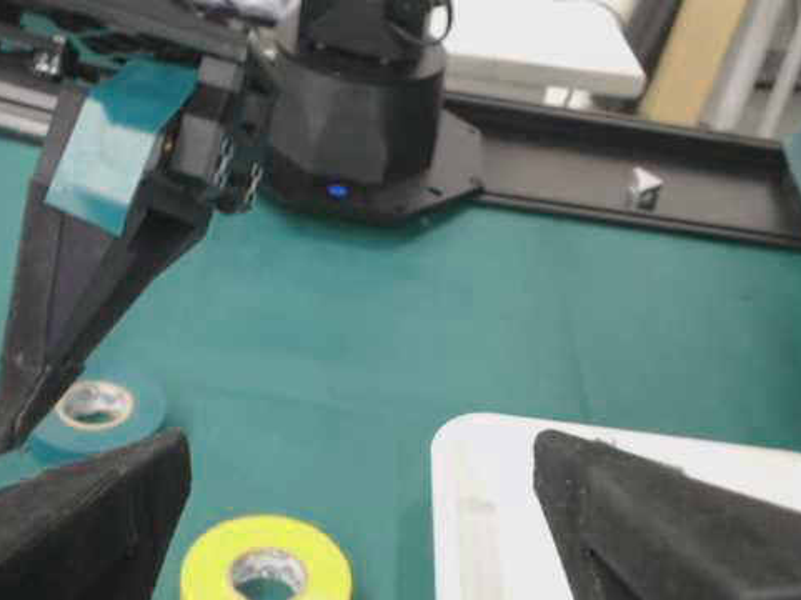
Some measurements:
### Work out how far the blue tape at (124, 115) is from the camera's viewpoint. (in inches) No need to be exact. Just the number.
11

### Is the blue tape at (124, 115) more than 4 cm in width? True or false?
false

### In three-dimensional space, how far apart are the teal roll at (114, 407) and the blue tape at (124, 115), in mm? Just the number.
279

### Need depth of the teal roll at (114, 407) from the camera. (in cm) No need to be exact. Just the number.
54

